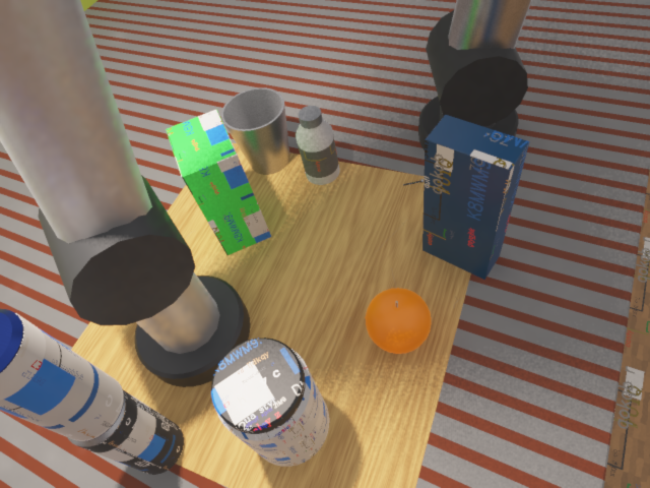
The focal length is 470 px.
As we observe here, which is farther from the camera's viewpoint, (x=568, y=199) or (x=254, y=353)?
(x=568, y=199)

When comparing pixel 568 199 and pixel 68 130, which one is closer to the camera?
pixel 68 130

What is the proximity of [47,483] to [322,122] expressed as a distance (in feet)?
1.70

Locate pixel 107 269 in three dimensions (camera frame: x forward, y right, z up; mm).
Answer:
(360, -165, -20)

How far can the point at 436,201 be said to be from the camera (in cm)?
50.3

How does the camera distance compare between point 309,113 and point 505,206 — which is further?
point 309,113

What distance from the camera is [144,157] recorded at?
2.559 feet

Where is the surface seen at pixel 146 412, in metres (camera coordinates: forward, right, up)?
(0.434, -0.163, -0.154)

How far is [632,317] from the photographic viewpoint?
1.11 m

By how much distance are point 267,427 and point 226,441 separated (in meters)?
0.15

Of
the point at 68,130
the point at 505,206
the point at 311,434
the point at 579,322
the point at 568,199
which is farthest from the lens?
the point at 568,199

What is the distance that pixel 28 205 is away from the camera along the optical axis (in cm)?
75.5

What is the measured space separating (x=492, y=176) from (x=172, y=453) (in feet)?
1.34

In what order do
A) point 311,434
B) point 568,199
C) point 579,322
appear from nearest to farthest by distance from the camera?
point 311,434 < point 579,322 < point 568,199

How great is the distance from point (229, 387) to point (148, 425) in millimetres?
103

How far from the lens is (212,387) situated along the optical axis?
39.0 cm

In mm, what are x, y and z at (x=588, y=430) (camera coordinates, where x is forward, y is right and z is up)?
(450, 251, -177)

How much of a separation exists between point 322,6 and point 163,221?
0.75 m

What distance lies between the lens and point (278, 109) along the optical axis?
0.68 metres

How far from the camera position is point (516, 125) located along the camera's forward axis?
0.65m

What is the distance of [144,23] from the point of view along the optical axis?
1.04 m

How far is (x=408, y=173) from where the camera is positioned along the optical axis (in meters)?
0.67
